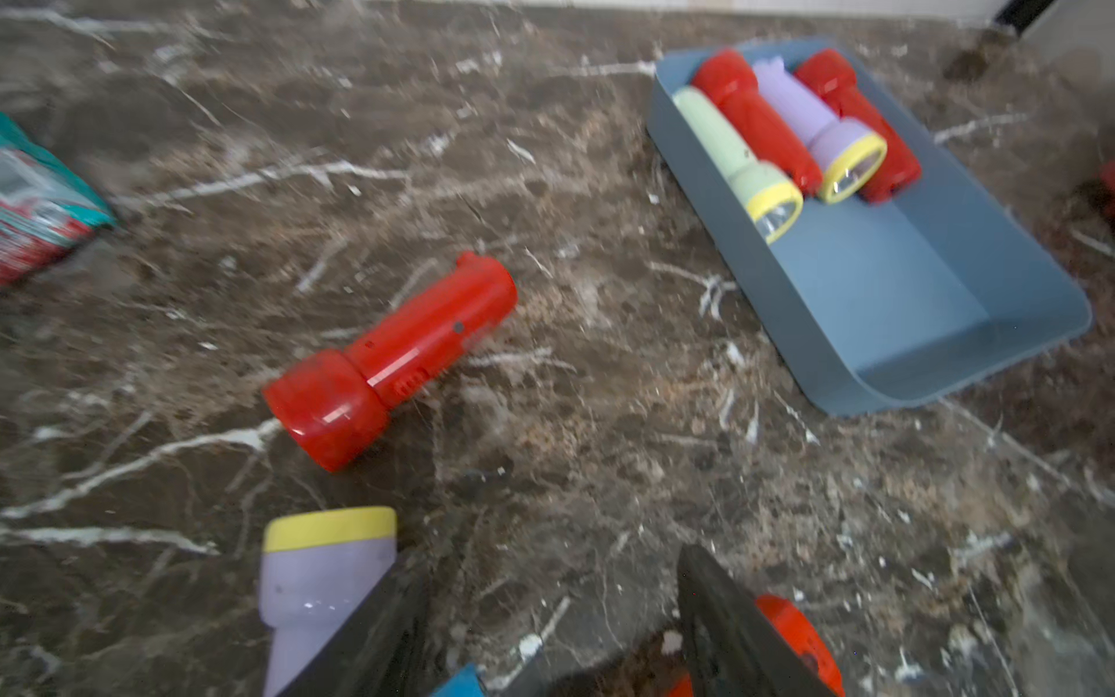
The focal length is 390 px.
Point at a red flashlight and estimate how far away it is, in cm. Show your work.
Pixel: (334, 395)
Edges: (293, 436), (503, 267)
Span in pixels = sqrt((503 - 293)^2 + (436 - 267)^2) = 270 px
True span ≈ 11.7 cm
Depth = focal length * true span / span in pixels = 390 * 11.7 / 270 = 16.9 cm
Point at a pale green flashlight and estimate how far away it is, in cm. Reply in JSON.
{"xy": [764, 190], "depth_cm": 23.6}
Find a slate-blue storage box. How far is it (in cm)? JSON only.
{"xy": [912, 294], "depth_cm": 27.4}
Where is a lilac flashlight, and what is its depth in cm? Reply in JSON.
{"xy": [845, 146], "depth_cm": 26.6}
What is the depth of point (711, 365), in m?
0.23
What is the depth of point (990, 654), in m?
0.19
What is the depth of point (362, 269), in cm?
23.5
